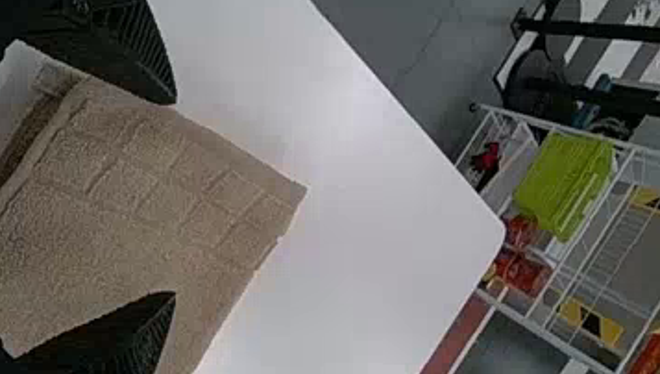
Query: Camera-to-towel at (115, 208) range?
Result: The towel at (115, 208) sits about 22.0 centimetres away.
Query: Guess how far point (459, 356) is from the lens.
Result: Somewhere near 286.4 centimetres.
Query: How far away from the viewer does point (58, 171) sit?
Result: It's about 19.6 centimetres away.
